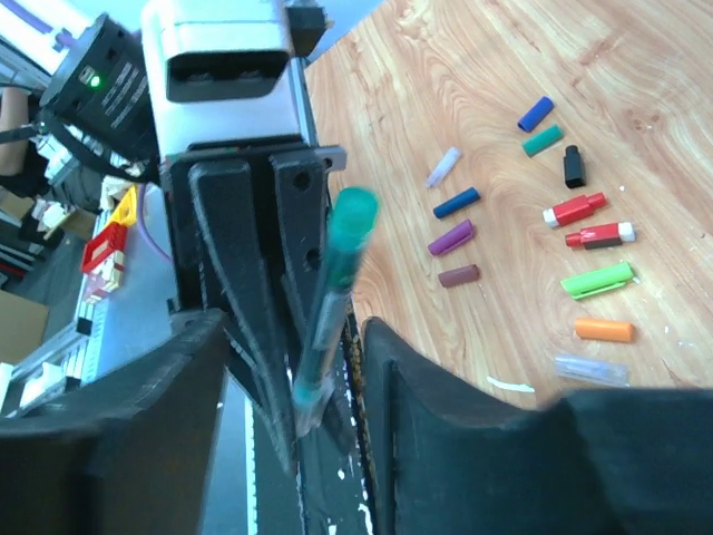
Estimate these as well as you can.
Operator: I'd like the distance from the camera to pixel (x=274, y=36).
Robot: Approximately 153 mm.
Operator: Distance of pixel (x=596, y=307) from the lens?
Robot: Approximately 332 mm.
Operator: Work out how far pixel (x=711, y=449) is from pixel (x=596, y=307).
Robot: Approximately 327 mm.
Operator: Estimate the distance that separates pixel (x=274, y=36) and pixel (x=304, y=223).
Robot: Approximately 70 mm.
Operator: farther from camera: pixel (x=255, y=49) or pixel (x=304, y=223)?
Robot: Pixel (x=304, y=223).
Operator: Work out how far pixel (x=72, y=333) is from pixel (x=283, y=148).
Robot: Approximately 765 mm.
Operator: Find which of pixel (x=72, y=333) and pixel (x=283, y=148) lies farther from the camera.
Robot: Pixel (x=72, y=333).
